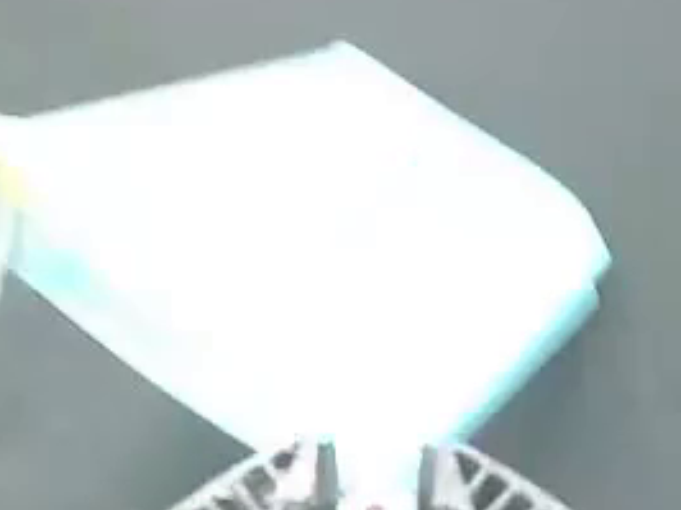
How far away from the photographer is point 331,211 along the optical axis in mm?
355

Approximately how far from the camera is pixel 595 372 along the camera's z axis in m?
0.411

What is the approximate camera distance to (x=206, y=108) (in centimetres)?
38.2

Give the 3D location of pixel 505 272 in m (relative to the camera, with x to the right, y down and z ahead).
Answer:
(0.053, 0.006, 0.371)

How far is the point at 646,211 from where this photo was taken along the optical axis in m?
0.452

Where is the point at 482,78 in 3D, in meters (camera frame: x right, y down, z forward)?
(0.059, -0.074, 0.482)

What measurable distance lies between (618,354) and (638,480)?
48 mm

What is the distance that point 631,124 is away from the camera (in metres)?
0.476

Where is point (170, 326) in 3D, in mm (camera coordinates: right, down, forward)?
(-41, 17, 284)

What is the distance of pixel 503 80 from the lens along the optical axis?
0.482m

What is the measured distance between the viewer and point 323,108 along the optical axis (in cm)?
41.3

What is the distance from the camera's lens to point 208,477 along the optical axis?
1.245 feet

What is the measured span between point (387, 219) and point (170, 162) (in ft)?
0.227

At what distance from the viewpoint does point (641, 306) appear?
16.83 inches
